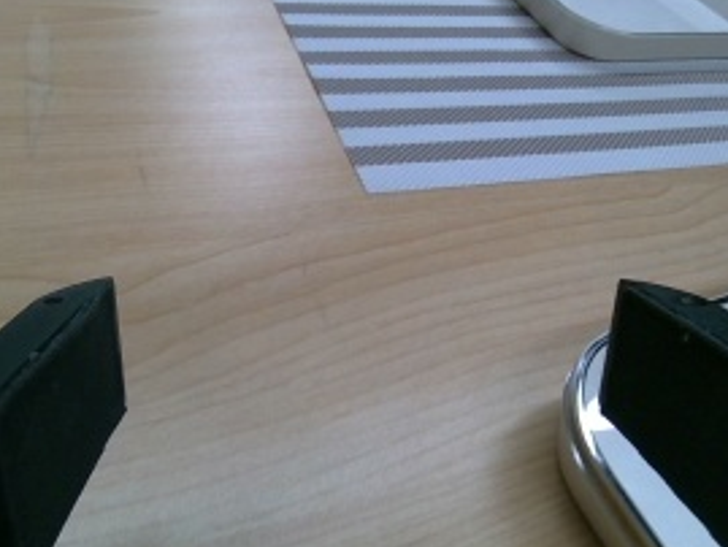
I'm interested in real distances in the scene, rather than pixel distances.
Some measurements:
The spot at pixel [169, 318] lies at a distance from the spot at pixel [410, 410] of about 7.1 cm.
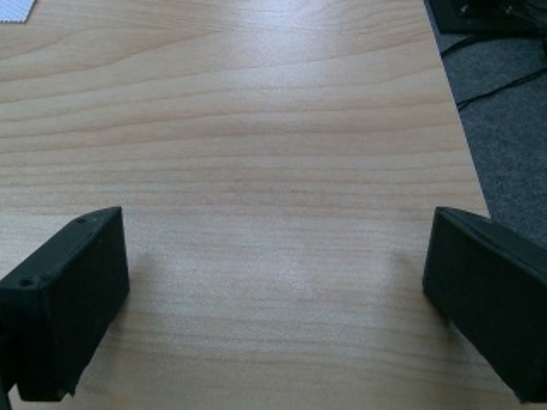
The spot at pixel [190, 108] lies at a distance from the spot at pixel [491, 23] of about 142.0 cm.
